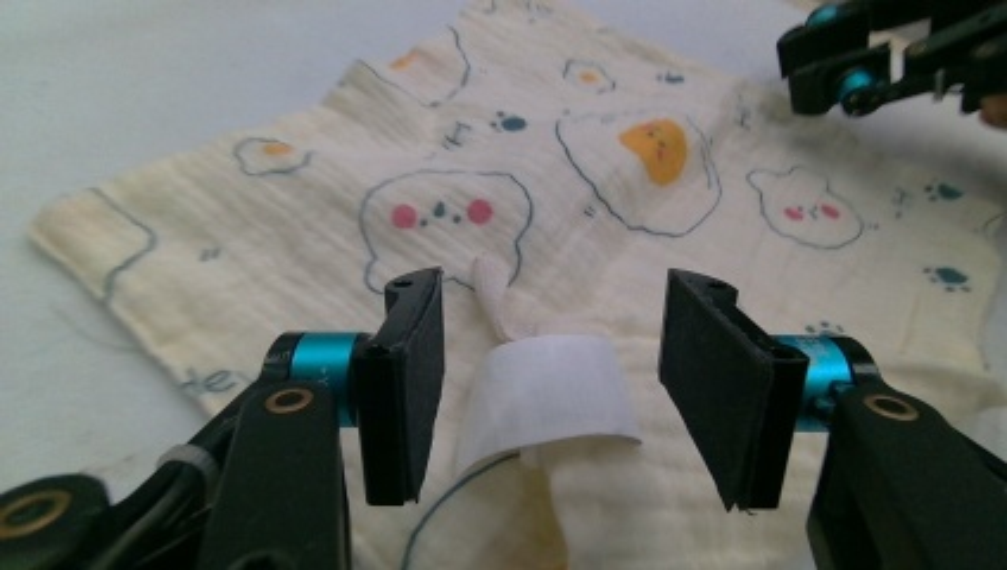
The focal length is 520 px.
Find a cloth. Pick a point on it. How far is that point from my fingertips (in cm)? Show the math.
Where the fingertips would meet: at (547, 319), depth ≈ 11.4 cm
Cloth: at (540, 150), depth ≈ 21.3 cm
Ahead = object depth - fingertip depth = 21.3 - 11.4 = 9.9 cm
Right of the fingertips ≈ 0.5 cm
Down from the fingertips ≈ -6.3 cm
Total distance = √(ahead² + right² + down²) = √(9.9² + 0.5² + (-6.3)²) = 11.7 cm
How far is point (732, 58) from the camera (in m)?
0.31
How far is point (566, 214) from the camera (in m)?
0.20
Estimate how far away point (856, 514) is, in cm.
6.4
